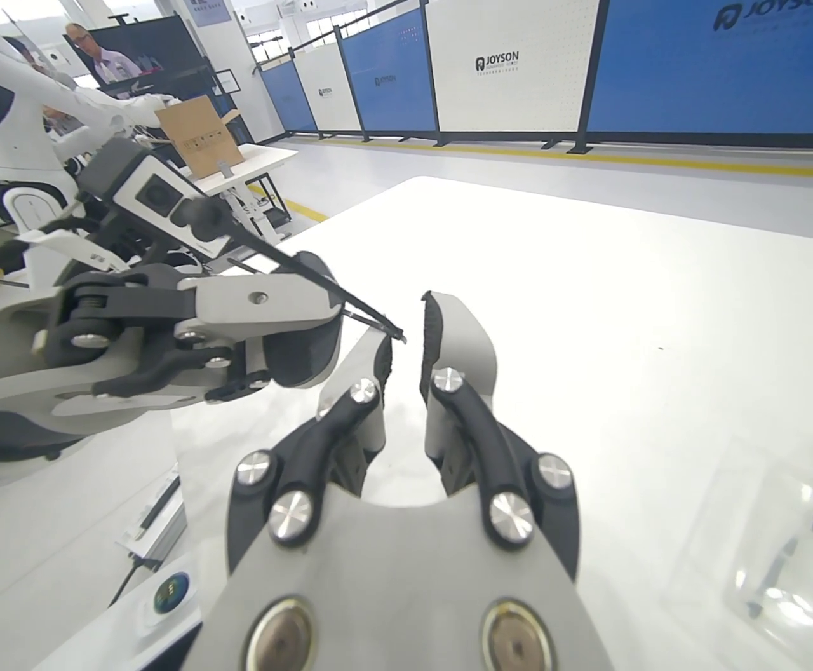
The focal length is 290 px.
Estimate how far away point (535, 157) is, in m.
2.149
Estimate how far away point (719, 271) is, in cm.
28.0
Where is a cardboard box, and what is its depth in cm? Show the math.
Position in the image: (199, 138)
Edge pixels: (176, 149), (223, 122)
Size in the image = sqrt((223 - 176)^2 + (149 - 122)^2) = 54 px
Actual size ≈ 23.0 cm
Distance from the camera = focal length * actual size / size in the image = 290 * 23.0 / 54 = 123.5 cm
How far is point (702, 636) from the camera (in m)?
0.131
